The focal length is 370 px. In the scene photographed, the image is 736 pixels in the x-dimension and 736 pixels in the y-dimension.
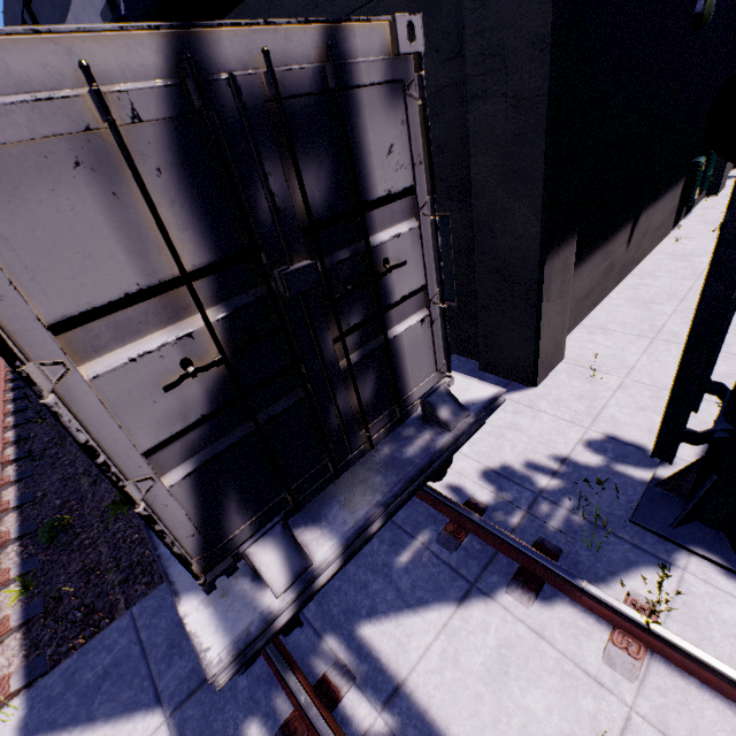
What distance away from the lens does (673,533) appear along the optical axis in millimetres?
3377

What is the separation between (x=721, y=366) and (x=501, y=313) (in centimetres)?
308

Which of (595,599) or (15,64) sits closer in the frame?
(15,64)

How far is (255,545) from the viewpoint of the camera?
88.0 inches

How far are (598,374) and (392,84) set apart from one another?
4938 millimetres

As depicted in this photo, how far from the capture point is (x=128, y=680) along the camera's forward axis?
3309 mm

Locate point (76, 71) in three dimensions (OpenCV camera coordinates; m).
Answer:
(-1.03, -1.04, 1.29)

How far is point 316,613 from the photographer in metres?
3.46

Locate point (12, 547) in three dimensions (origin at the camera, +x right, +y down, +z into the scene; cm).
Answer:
(-479, 242, 495)

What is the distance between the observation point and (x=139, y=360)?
5.57 feet

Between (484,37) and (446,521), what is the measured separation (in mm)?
5011

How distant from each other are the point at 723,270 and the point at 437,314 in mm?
1818

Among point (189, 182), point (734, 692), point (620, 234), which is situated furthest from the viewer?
point (620, 234)

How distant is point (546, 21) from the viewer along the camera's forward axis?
10.9 ft

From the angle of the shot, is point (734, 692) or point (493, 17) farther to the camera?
point (493, 17)

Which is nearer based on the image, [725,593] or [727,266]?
[727,266]

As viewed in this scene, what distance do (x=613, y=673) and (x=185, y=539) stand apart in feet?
10.4

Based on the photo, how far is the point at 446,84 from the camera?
4410mm

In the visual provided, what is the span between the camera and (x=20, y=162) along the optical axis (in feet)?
4.17

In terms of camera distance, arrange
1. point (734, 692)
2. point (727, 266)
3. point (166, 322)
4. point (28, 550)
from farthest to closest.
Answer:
point (28, 550), point (734, 692), point (727, 266), point (166, 322)

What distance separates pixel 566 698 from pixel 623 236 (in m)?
7.31

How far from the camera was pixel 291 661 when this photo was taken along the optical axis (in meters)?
3.13

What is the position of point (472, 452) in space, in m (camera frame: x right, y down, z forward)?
(1.33, 1.08, 4.69)
